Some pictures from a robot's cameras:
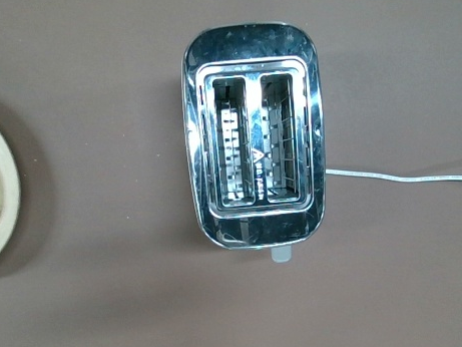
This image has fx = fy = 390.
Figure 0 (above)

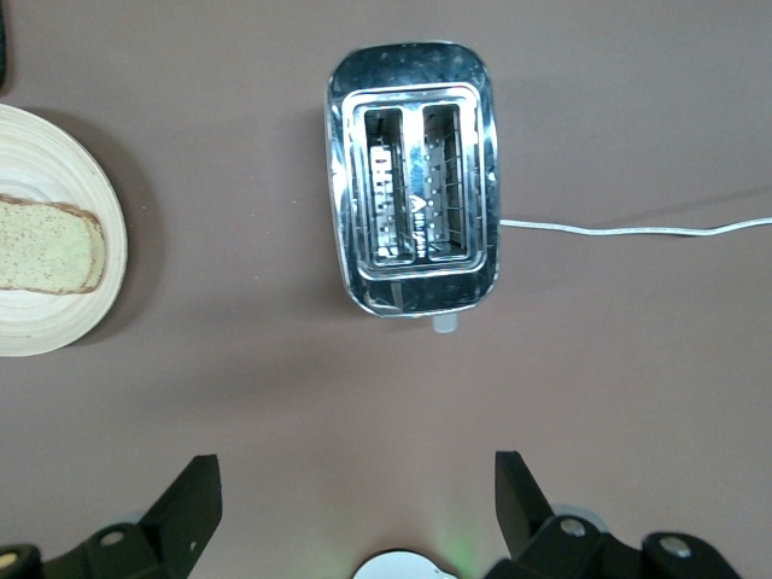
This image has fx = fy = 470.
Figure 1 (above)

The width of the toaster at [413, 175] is 155 mm.
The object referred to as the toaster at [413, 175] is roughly 245 mm long.
